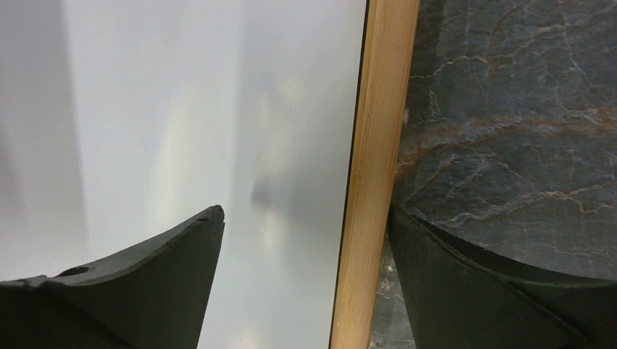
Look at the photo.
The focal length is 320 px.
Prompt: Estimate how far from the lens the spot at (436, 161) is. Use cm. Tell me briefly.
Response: The camera sees the spot at (436, 161) at a depth of 14.2 centimetres.

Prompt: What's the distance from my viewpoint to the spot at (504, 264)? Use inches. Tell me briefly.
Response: Relative to the camera, the spot at (504, 264) sits at a depth of 3.1 inches.

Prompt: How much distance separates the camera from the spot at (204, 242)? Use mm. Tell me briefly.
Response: The distance from the camera to the spot at (204, 242) is 122 millimetres.

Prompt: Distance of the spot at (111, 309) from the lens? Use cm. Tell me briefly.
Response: Relative to the camera, the spot at (111, 309) sits at a depth of 6.5 centimetres.

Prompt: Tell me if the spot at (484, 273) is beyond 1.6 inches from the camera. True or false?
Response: true

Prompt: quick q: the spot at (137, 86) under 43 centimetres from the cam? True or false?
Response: true

